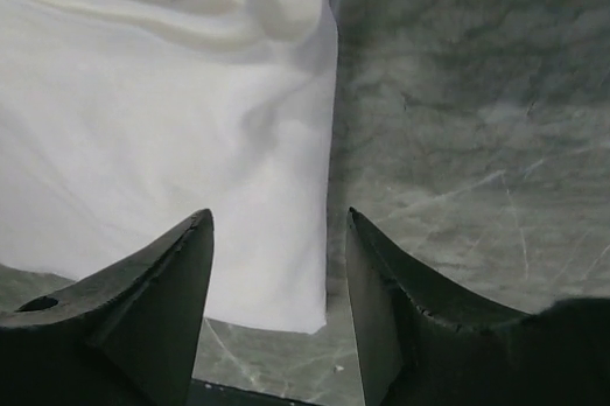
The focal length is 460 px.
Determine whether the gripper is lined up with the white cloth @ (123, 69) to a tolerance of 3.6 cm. No
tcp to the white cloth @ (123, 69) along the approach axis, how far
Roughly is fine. 5 cm.
